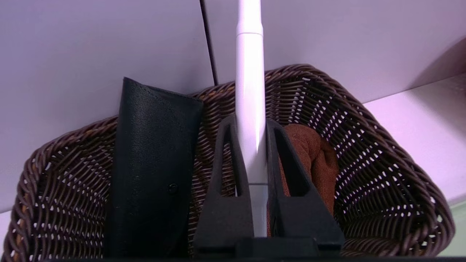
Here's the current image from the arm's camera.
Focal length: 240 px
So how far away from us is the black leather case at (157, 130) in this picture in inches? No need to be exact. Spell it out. Seven inches
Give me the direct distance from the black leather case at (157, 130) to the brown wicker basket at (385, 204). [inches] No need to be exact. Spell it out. Eight inches
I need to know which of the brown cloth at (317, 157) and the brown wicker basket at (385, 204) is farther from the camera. The brown cloth
